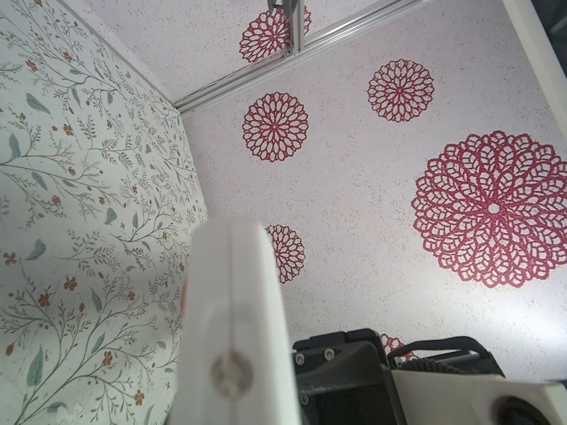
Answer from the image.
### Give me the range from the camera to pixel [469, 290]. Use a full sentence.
Pixel [469, 290] lies at roughly 81.4 centimetres from the camera.

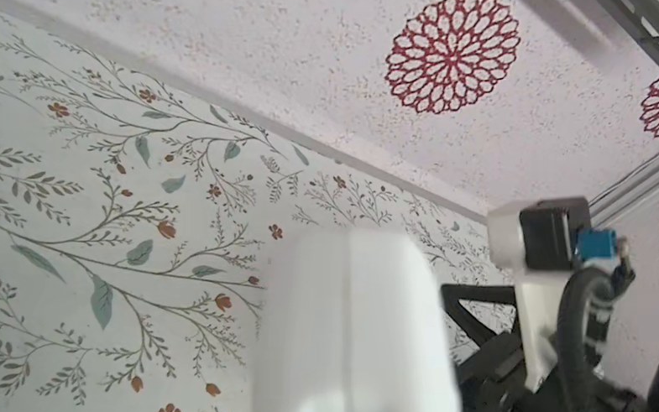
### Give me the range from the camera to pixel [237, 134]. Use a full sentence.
Pixel [237, 134] lies at roughly 62.0 centimetres from the camera.

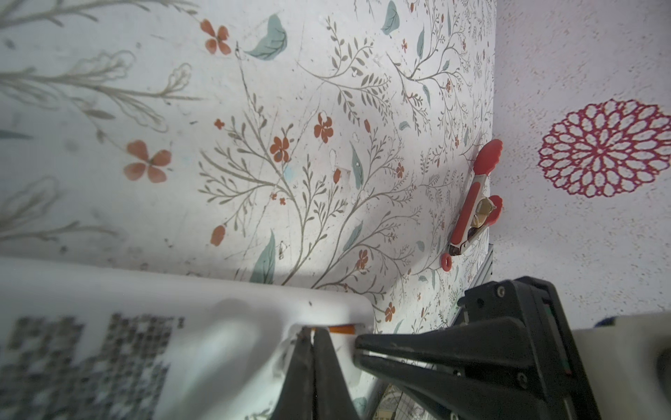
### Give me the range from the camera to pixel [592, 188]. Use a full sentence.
Pixel [592, 188] lies at roughly 46.8 centimetres from the camera.

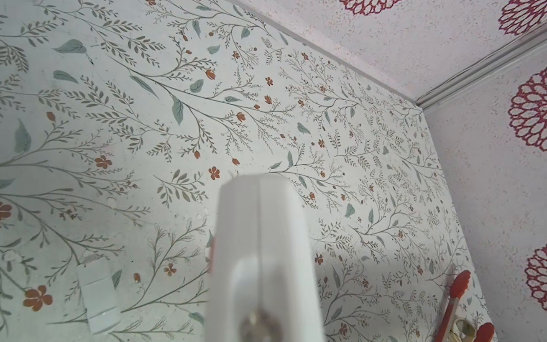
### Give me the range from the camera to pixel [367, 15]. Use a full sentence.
Pixel [367, 15] lies at roughly 63.7 centimetres from the camera.

